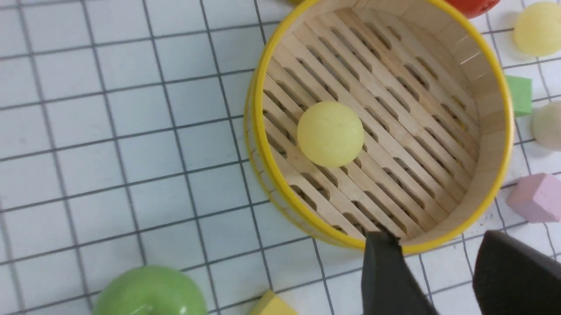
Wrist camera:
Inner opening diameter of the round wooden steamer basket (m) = 0.209 meters
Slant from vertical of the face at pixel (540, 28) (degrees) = 80 degrees
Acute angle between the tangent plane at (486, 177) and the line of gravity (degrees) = 1 degree
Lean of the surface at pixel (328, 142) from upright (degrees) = 83 degrees
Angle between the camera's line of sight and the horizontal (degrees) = 76 degrees
